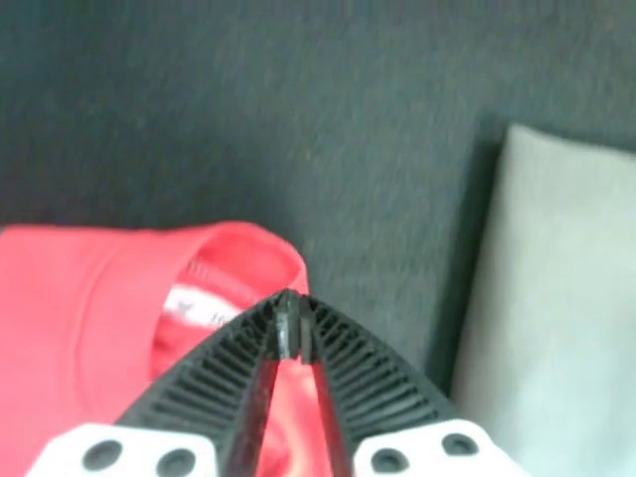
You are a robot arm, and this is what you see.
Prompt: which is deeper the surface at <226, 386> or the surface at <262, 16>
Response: surface at <262, 16>

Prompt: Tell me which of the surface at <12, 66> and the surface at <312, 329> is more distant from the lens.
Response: surface at <12, 66>

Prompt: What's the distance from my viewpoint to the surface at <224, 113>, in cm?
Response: 14.0

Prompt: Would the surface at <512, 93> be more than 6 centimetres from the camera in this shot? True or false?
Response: true

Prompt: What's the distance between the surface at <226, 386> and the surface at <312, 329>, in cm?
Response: 2.9

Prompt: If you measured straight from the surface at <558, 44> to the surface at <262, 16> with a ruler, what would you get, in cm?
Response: 9.8

